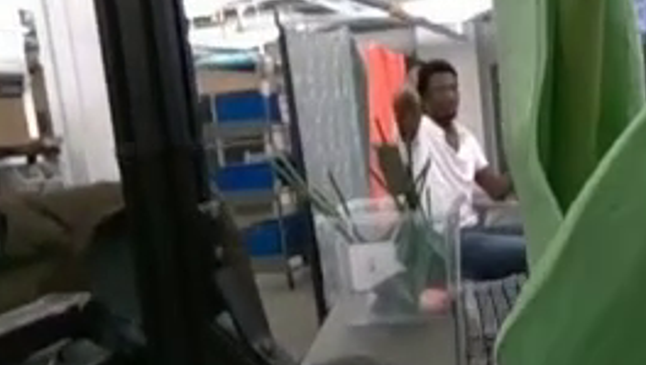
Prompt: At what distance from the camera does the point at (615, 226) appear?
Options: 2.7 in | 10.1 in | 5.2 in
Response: 2.7 in

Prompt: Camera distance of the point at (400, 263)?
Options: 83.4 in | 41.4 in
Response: 41.4 in

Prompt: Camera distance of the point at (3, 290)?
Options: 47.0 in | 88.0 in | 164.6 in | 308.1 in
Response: 47.0 in

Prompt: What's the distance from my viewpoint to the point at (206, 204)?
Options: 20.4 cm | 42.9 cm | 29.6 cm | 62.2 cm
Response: 42.9 cm

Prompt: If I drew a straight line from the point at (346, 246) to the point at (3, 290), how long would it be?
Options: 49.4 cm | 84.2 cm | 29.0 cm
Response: 49.4 cm

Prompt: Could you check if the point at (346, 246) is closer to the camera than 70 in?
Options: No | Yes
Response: Yes

